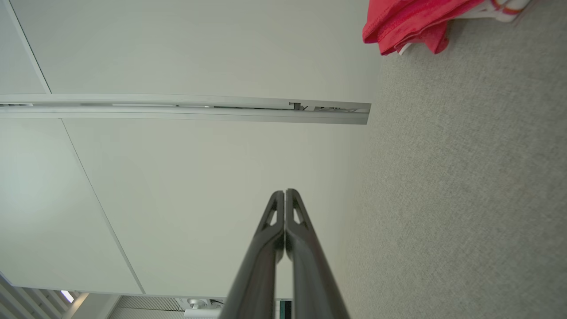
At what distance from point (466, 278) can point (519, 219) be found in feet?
0.22

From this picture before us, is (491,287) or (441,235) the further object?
(441,235)

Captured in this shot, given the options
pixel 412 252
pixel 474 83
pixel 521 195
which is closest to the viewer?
pixel 521 195

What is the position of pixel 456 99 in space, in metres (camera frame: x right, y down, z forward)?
(0.144, -0.050, 0.174)

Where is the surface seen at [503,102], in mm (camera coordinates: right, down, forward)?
(143, -37, 133)

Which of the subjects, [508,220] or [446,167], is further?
[446,167]

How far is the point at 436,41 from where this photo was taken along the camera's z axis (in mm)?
172

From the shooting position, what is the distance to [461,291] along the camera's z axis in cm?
16.1

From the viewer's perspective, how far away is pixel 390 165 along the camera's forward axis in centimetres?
28.6

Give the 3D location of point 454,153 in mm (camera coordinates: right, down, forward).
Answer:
(141, -5, 174)

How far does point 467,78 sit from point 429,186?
9.7 centimetres

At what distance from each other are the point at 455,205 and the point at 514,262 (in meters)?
0.06

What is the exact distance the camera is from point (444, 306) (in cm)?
17.8

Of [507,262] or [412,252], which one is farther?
[412,252]

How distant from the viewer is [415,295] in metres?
0.22

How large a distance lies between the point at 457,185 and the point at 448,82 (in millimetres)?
89

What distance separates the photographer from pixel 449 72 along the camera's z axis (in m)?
0.18

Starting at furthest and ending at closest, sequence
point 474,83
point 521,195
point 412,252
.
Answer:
point 412,252 → point 474,83 → point 521,195

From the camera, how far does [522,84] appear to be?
0.396 ft

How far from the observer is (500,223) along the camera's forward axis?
133mm

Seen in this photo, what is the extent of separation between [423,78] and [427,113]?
0.127ft

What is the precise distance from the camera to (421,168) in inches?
8.52

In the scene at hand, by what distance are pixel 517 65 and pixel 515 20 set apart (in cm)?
2.9
